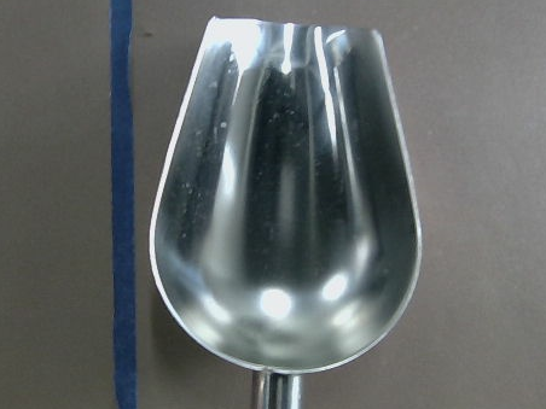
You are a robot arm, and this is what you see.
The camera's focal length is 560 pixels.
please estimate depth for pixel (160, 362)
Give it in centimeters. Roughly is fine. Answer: 24 cm
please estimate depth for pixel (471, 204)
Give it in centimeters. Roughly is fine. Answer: 25 cm
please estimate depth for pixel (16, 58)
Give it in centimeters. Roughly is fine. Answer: 24 cm
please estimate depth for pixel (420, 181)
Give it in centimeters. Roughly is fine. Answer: 25 cm
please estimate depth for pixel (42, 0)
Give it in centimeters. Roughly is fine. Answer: 25 cm
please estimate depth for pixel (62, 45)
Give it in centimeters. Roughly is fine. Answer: 25 cm
